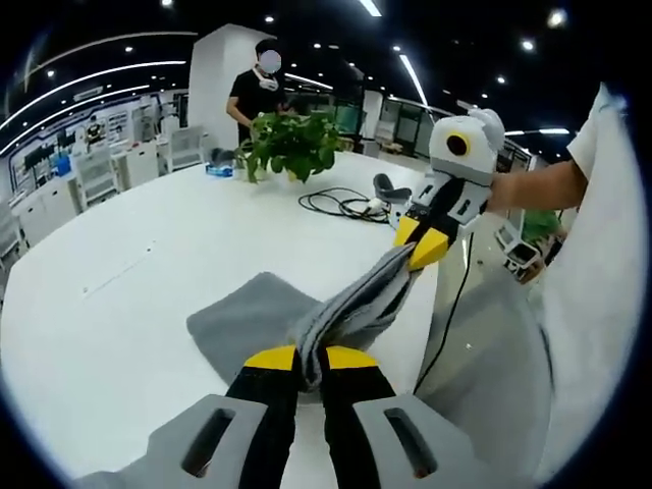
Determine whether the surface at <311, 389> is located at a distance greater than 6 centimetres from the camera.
yes
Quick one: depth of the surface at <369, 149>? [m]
about 2.928 metres
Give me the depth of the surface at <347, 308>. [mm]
about 133 millimetres
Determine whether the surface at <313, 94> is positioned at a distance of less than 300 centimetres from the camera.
no
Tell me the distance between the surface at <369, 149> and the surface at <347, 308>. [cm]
about 326.9 centimetres
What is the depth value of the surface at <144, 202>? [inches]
about 23.5 inches
